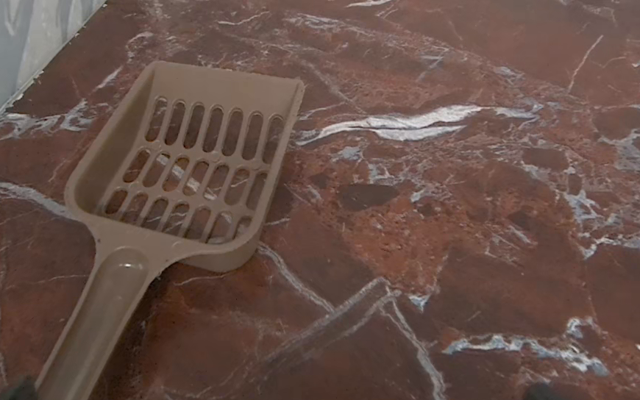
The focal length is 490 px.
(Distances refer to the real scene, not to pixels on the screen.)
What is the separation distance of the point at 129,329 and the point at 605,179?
0.22 metres

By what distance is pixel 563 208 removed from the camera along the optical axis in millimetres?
232

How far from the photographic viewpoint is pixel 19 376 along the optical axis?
0.18 meters

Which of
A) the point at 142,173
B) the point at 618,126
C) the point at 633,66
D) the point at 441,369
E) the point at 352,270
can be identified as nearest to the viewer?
the point at 441,369

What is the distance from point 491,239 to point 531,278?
2.0 cm

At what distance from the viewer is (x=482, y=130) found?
260 mm

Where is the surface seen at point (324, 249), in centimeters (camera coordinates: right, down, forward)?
(0.1, 1.9, 21.7)

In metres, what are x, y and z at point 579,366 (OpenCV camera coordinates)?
(0.090, 0.053, 0.194)

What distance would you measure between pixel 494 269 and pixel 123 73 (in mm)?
222

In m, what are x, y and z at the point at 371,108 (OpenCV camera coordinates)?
(0.027, -0.048, 0.268)

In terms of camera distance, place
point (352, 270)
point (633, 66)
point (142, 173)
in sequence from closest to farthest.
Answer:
1. point (352, 270)
2. point (142, 173)
3. point (633, 66)

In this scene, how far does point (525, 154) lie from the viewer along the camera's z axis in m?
0.25

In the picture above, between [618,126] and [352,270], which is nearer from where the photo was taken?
[352,270]

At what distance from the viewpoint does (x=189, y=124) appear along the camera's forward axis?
0.25 meters

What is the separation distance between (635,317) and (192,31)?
265 millimetres

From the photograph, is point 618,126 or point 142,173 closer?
point 142,173

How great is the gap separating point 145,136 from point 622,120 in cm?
24.4

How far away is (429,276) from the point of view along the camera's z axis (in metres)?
0.21

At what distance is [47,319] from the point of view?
195 millimetres

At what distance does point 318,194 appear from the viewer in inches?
9.20

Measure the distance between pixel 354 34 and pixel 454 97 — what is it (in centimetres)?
7.5

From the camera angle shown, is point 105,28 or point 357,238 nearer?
point 357,238

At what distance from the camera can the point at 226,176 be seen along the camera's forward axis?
23.5 centimetres
